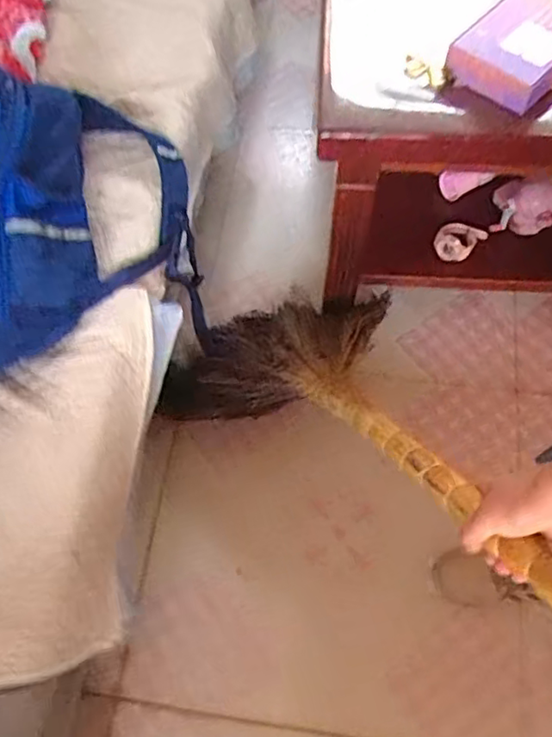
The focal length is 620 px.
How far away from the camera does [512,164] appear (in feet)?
2.449

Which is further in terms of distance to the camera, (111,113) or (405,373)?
(405,373)

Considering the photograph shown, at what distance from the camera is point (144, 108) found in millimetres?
923

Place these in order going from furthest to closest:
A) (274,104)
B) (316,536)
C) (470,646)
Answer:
1. (274,104)
2. (316,536)
3. (470,646)

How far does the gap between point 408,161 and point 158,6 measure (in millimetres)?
649

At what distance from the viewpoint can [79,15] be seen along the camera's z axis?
107.0cm

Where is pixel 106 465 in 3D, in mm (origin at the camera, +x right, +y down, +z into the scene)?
(-204, 117, 728)

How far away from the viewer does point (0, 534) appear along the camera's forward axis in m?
0.652

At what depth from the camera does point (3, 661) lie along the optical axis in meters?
0.600

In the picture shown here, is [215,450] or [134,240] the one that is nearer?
[134,240]

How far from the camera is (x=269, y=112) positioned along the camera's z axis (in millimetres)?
1394

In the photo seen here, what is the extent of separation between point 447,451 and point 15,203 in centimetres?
72.7

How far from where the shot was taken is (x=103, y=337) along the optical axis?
773mm

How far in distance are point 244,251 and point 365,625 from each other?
2.357 feet

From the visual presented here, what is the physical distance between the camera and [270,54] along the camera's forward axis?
4.652 feet

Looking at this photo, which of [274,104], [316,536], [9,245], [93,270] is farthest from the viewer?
[274,104]

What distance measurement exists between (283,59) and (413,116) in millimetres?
838

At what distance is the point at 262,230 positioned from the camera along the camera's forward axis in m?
1.249

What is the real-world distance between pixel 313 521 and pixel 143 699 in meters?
0.368

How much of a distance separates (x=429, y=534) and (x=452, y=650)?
174mm

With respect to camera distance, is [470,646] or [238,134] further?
[238,134]

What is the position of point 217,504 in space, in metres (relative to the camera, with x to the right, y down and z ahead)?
(-0.096, 0.224, 0.992)

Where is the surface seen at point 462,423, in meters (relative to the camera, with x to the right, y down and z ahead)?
(0.316, 0.096, 1.051)
